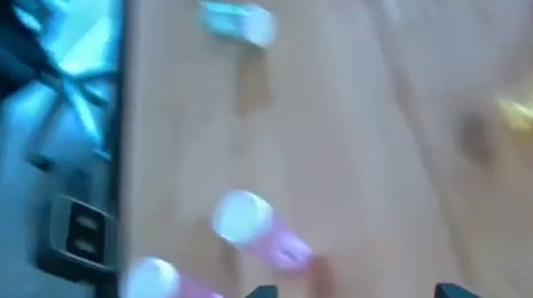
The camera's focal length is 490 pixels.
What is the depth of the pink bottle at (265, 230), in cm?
24.0
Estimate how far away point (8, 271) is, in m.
1.686
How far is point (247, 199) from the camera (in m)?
0.241
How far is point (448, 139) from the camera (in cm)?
27.9
